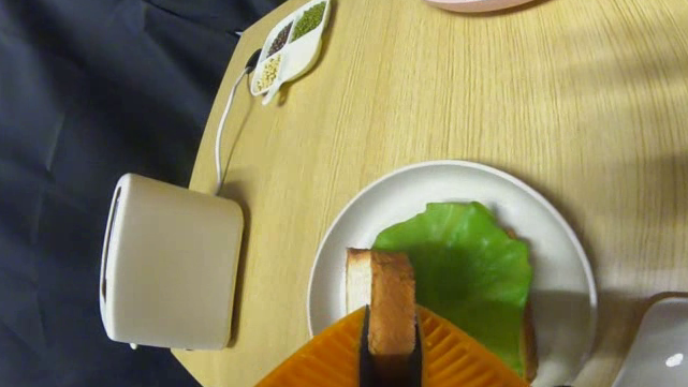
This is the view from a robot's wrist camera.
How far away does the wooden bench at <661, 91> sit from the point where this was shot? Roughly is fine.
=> 14 cm
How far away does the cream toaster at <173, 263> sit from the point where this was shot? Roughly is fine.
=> 34 cm
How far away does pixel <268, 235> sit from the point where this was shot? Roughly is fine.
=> 39 cm
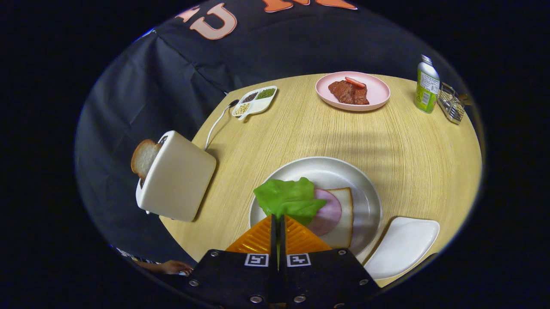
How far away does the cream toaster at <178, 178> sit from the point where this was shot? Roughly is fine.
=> 25 cm
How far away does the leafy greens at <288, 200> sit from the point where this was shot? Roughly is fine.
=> 16 cm
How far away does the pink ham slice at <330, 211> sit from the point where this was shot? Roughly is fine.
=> 17 cm
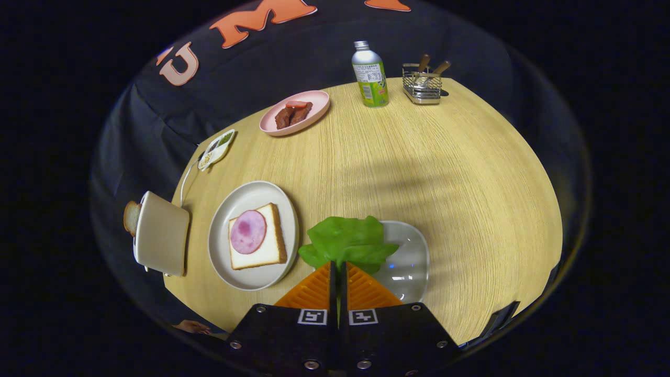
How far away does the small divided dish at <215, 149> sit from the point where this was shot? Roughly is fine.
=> 45 cm
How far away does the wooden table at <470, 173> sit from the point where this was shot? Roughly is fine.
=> 21 cm
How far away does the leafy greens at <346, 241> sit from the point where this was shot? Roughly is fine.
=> 16 cm
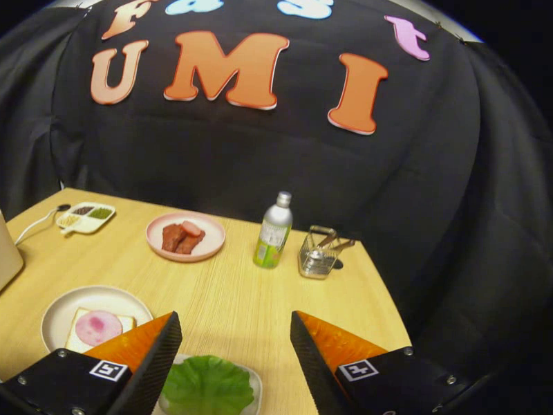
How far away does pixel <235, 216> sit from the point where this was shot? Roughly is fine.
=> 79 cm
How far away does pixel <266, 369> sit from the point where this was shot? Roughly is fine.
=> 25 cm
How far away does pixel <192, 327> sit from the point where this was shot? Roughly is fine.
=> 30 cm
